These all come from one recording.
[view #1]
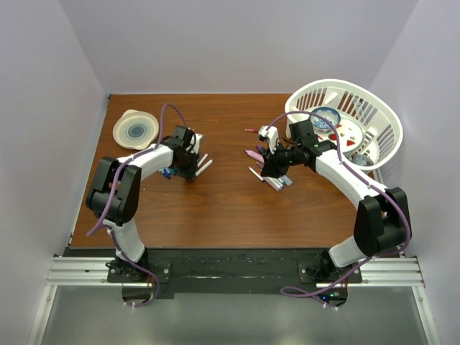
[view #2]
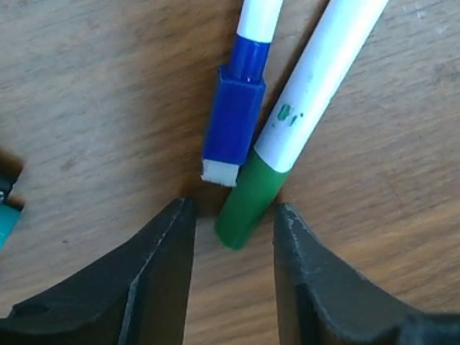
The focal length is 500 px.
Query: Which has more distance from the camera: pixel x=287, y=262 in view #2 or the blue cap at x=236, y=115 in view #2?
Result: blue cap at x=236, y=115 in view #2
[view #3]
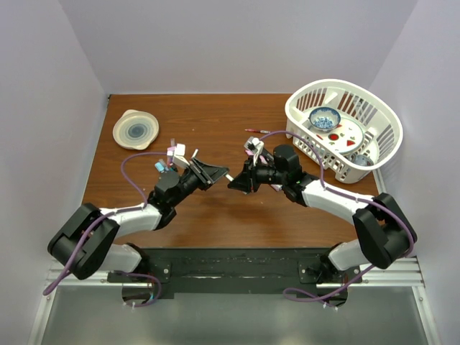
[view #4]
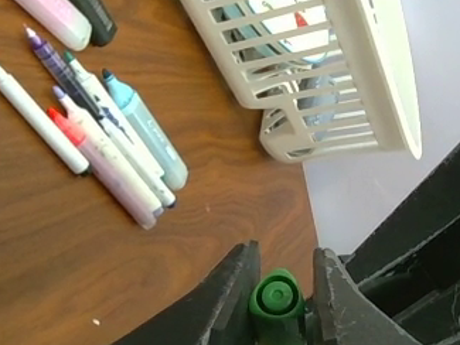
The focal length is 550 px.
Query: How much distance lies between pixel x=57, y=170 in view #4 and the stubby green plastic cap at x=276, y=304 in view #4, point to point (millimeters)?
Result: 226
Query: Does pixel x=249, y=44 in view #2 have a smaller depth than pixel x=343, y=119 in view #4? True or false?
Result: True.
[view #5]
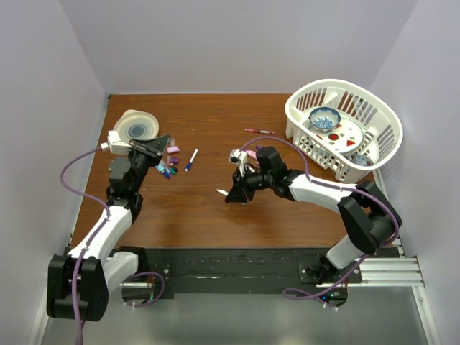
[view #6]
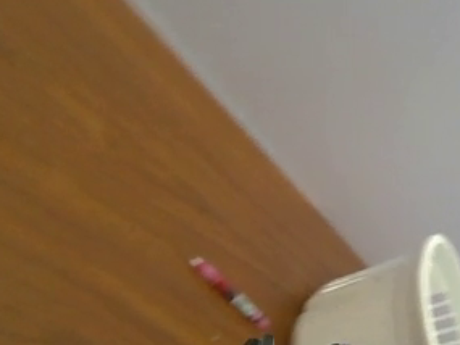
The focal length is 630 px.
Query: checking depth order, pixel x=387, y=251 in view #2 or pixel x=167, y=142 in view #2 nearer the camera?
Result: pixel x=167, y=142 in view #2
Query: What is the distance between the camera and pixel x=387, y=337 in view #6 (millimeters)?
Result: 566
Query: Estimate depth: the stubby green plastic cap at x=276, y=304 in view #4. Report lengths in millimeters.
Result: 132
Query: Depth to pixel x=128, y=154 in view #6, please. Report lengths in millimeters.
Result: 516
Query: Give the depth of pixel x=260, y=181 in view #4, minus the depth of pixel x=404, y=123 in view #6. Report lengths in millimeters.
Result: -134
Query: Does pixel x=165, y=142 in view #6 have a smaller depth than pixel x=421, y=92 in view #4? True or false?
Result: True.
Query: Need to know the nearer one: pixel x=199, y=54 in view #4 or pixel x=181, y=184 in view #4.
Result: pixel x=181, y=184 in view #4
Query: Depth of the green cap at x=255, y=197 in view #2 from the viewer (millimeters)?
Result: 141
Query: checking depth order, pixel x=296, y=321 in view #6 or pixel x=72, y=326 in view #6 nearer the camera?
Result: pixel x=72, y=326 in view #6
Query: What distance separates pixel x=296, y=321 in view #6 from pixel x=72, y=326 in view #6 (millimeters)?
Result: 334
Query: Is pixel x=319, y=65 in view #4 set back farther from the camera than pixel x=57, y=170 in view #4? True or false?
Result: True.
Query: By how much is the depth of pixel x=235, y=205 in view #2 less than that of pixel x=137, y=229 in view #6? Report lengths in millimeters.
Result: 348
